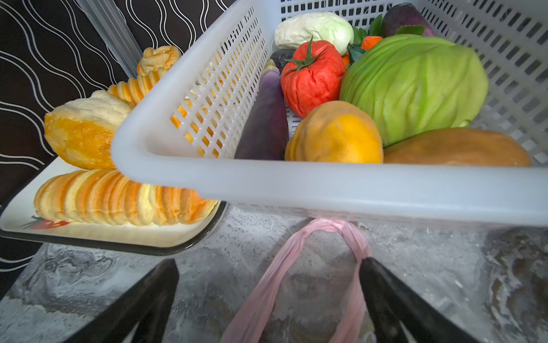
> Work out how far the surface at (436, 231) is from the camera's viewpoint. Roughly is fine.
Looks like 14 centimeters.
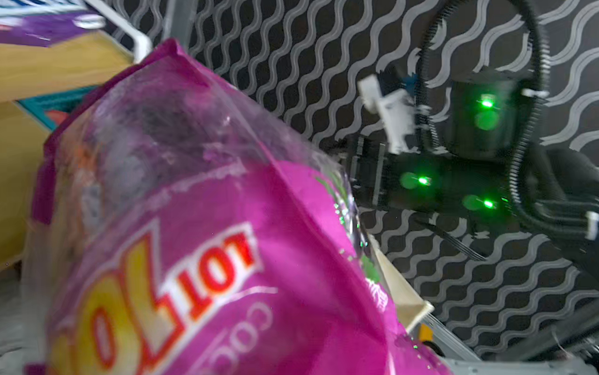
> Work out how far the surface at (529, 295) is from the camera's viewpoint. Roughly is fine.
Looks like 61 centimeters.
